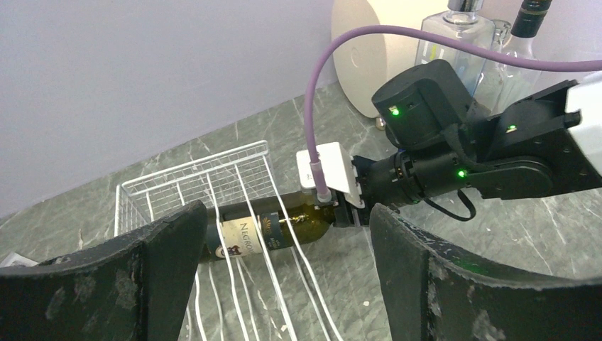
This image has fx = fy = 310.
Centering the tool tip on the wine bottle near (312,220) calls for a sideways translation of 2.1 cm right.
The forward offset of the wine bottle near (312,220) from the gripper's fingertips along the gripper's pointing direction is 12.0 cm.
